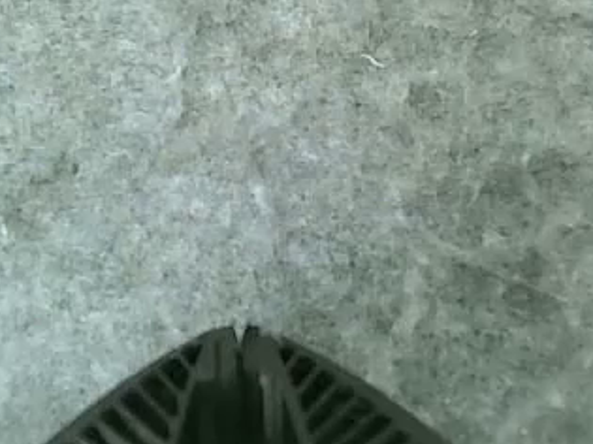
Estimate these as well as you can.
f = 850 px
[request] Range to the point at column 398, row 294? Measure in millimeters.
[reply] I'd estimate 151 millimeters.
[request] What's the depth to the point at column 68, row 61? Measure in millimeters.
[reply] Close to 158 millimeters.
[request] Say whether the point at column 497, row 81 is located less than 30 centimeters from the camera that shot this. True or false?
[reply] true
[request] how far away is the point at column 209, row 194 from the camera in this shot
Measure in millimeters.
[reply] The point at column 209, row 194 sits about 154 millimeters away.
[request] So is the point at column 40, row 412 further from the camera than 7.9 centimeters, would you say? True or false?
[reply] true
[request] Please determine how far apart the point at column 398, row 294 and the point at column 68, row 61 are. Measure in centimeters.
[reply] Around 7.4 centimeters.
